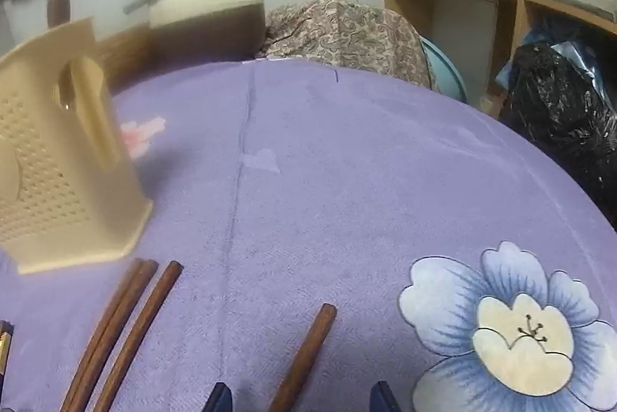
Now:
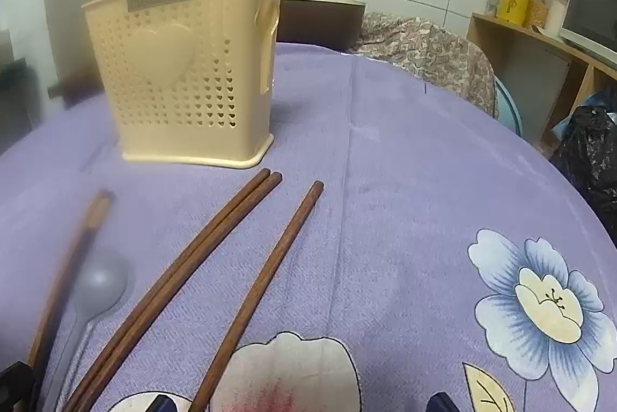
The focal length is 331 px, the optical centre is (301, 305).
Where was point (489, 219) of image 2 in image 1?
[427, 239]
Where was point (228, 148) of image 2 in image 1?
[97, 242]
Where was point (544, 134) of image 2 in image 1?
[489, 86]
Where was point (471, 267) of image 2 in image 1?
[404, 328]
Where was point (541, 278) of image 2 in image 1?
[510, 305]
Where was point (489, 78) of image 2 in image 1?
[415, 42]
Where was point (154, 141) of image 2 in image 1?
[34, 252]
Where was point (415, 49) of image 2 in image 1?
[326, 33]
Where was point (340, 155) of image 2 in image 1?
[226, 206]
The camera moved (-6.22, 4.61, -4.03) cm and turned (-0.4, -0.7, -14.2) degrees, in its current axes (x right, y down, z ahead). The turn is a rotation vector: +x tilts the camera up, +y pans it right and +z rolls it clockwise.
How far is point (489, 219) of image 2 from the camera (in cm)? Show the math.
Match in image 1: (427, 239)
Lens distortion: too large to triangulate
Depth ≈ 21.9 cm
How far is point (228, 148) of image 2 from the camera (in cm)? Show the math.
Match in image 1: (97, 242)
Lens distortion: too large to triangulate
Depth ≈ 22.6 cm
